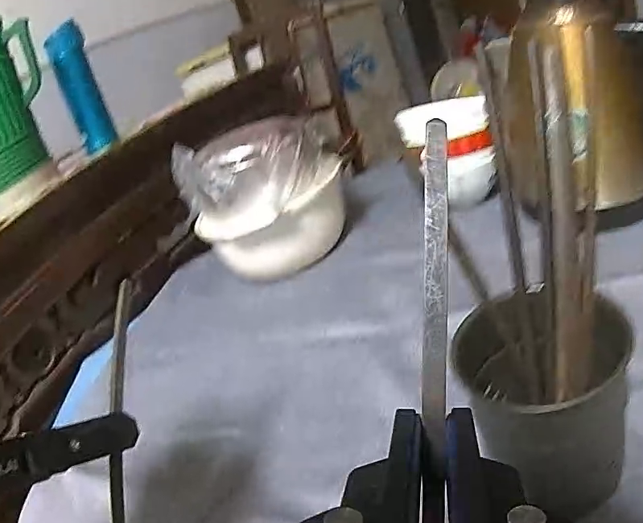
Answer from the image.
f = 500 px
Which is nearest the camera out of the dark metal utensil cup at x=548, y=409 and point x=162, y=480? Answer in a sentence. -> That's the dark metal utensil cup at x=548, y=409.
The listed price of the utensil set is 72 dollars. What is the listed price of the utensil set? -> The listed price of the utensil set is 72 dollars.
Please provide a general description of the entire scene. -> The scene shows a table with a greyish covering, seen at a tilt, with a black gripper holding a slender metal object in the foreground. A cup of long, thin utensils stands on the right, while a white container with clear plastic over it and some white bowls with a red-orange band sit farther back. Carved dark wood runs along the left side, with a green container and a blue cylindrical object beyond it.
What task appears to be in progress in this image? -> The gripper appears to be holding a slender metal utensil near a cup, either taking it out or putting it in.
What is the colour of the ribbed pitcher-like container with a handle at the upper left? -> The ribbed container is green.
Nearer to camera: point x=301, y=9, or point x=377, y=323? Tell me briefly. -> Looks like point x=377, y=323.
